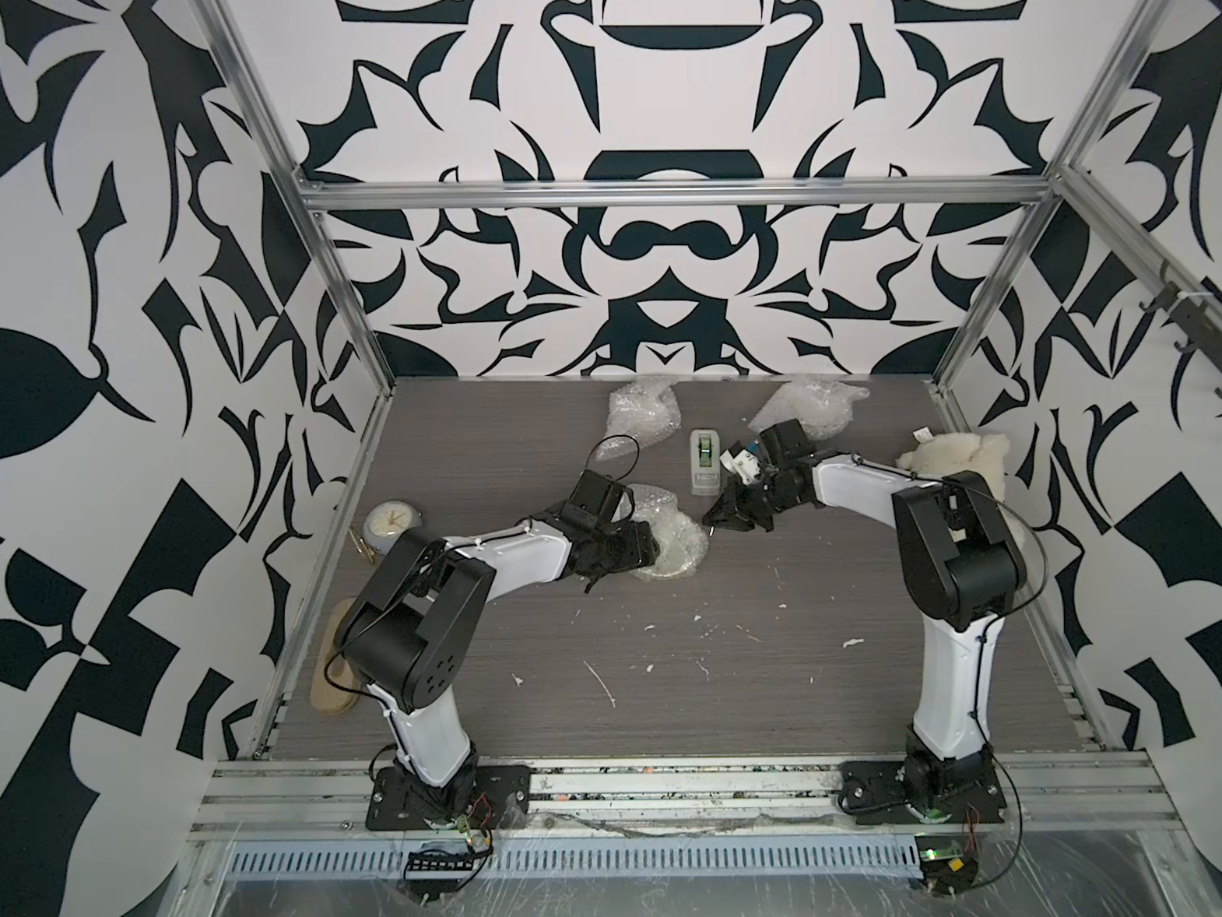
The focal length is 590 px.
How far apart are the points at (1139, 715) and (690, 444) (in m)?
0.742
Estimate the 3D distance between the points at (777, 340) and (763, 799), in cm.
81.4
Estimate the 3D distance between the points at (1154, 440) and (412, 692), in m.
1.021
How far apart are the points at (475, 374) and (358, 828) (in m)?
0.824
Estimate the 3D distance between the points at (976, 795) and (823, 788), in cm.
19.0
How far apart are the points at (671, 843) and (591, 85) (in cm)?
101.1
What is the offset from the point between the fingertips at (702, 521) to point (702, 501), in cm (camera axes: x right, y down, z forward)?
0.2, -3.1, 2.0
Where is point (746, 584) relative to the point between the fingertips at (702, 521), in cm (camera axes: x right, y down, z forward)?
6.6, 9.3, -4.4
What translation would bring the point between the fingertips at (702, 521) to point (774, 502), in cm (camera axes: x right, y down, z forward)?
9.5, -4.4, -10.6
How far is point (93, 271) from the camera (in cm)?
60.2
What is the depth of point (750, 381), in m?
1.269
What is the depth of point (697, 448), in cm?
105.8
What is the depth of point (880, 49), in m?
0.810
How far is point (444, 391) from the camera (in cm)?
123.3
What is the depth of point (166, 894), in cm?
69.3
